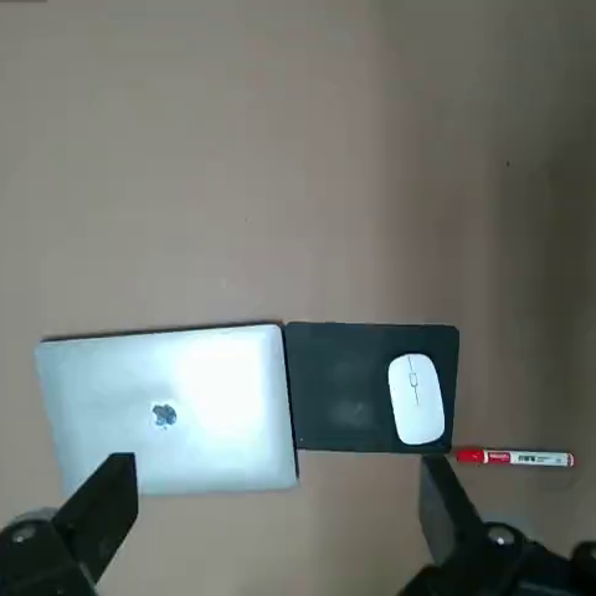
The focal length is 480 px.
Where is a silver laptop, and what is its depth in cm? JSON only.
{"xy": [188, 400], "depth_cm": 59.3}
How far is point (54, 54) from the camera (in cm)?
53.7
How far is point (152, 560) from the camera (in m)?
0.64
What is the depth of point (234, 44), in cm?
52.8
